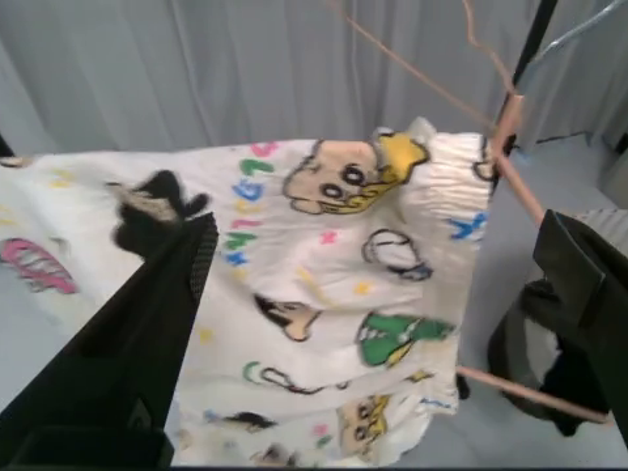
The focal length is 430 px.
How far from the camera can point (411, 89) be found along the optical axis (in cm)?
145.6

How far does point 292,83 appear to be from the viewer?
1.365m

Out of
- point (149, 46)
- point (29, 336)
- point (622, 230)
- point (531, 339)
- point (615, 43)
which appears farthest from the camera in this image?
point (615, 43)

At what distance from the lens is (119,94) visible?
1238 mm

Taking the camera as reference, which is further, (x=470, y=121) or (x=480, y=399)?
(x=470, y=121)

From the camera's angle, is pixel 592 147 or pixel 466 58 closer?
pixel 466 58

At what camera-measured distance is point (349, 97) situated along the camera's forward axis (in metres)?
1.414

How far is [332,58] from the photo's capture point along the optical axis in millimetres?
1319

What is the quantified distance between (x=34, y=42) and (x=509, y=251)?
1532mm

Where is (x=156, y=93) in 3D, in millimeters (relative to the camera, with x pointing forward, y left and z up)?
(1261, 453, 410)

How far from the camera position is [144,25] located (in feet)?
3.659

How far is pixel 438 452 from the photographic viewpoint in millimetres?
1070

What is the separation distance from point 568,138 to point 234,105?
4.980ft

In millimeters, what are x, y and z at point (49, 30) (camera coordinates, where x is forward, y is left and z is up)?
(1068, 639, 496)

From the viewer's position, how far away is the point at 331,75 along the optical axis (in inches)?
53.92

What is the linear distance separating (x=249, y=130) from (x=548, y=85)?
44.25 inches

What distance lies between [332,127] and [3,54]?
0.934 m

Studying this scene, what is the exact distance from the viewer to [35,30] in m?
1.059

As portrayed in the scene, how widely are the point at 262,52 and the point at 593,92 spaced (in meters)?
1.405

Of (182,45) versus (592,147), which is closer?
(182,45)

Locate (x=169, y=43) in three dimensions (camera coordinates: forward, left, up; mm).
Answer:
(1165, 385, 514)

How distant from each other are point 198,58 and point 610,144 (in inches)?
70.18

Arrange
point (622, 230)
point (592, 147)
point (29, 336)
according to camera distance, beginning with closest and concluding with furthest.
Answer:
point (622, 230) → point (29, 336) → point (592, 147)
